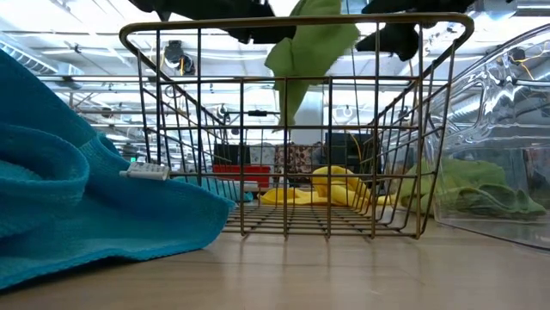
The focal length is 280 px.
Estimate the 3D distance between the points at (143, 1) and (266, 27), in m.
0.186
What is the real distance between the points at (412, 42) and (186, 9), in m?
0.341
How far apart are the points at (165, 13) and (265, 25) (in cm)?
14.5
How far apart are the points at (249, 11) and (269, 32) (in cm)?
8.0
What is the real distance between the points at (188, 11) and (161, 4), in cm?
3.6
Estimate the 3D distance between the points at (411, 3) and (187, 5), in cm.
28.9
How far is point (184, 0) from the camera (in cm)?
38.6
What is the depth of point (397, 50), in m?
0.419
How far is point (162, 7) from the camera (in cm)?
38.9
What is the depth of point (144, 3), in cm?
41.6
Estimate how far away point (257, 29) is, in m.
0.384
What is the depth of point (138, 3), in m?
0.418
